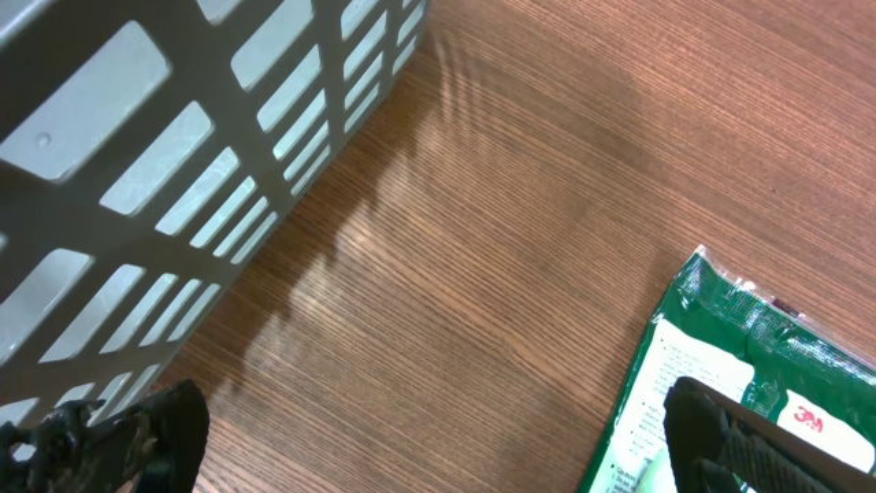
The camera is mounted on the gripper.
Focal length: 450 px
I need to center on the flat green package near column 746, row 377. Shift left or right? Reply in plain English.
My answer: right.
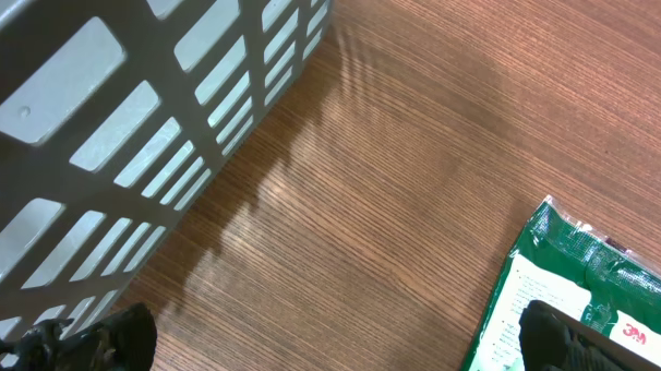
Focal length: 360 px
I need to center on the green packet near column 557, row 285. Shift left or right? Reply in plain English.
My answer: right.
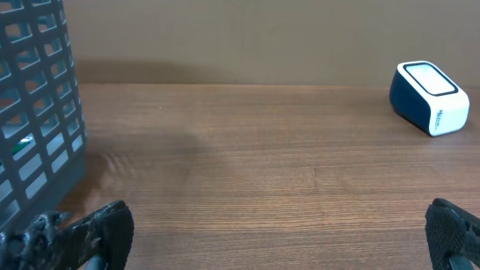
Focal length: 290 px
I need to center on the scanner. Shift left or right? Reply in plain English.
My answer: right.
